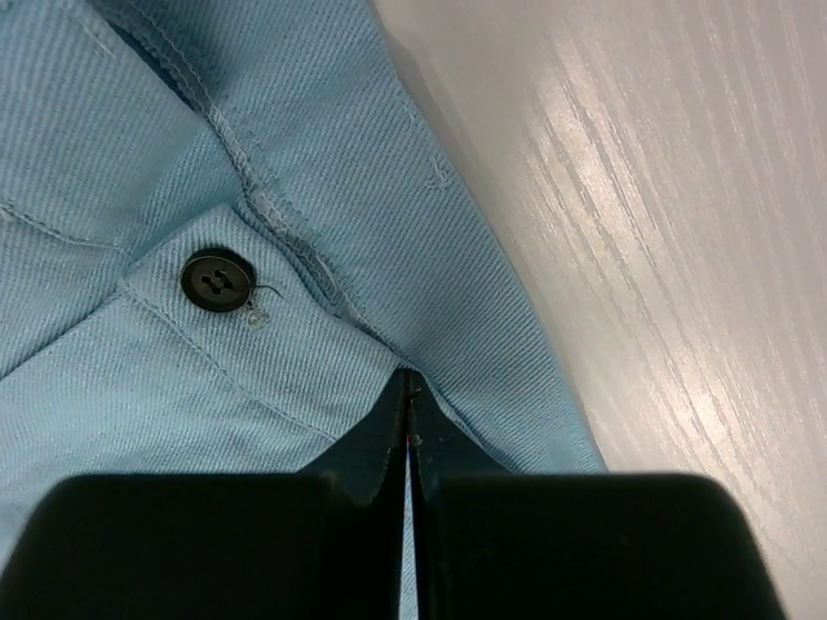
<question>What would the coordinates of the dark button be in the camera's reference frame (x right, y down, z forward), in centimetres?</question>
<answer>(-5.0, -0.9, 13.1)</answer>
